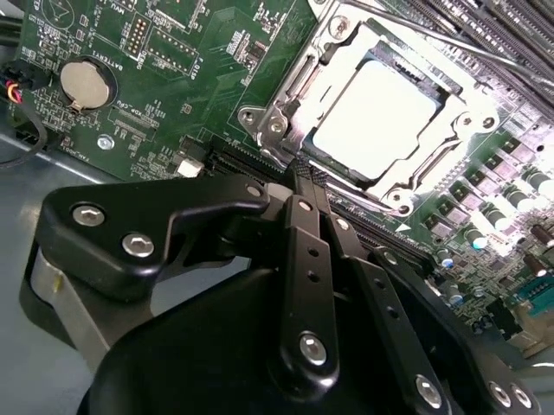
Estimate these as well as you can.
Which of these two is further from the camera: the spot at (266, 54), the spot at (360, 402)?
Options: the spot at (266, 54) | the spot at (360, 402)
the spot at (266, 54)
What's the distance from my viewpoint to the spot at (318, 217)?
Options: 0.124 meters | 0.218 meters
0.124 meters
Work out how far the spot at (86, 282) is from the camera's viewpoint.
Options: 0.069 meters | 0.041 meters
0.069 meters
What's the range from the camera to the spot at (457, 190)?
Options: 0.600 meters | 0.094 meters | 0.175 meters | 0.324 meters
0.175 meters
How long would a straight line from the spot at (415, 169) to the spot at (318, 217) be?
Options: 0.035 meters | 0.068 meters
0.068 meters
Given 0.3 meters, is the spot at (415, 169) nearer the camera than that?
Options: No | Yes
Yes
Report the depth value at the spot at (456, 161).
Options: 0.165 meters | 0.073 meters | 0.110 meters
0.165 meters
